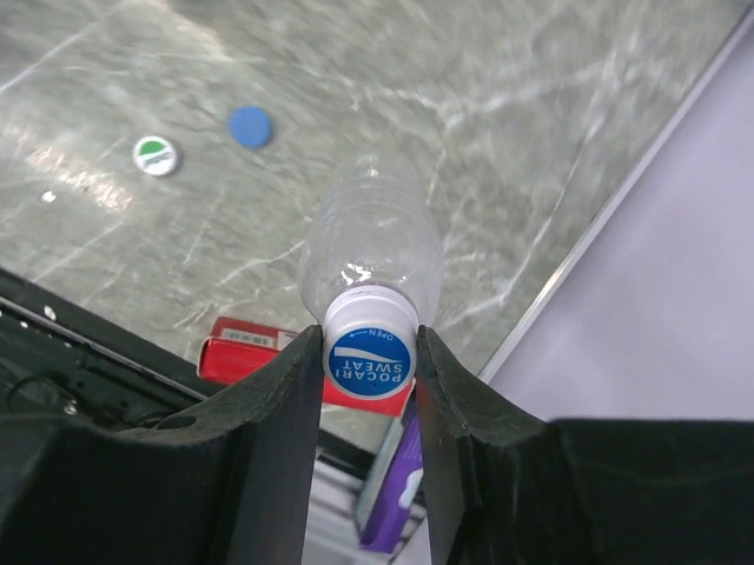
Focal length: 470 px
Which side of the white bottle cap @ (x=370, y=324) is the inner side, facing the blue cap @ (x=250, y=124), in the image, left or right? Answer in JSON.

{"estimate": "left"}

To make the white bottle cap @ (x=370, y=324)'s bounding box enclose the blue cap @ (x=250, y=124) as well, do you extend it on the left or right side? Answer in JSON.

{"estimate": "left"}

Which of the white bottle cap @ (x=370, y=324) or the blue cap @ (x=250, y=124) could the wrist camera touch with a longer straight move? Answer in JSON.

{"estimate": "the blue cap"}

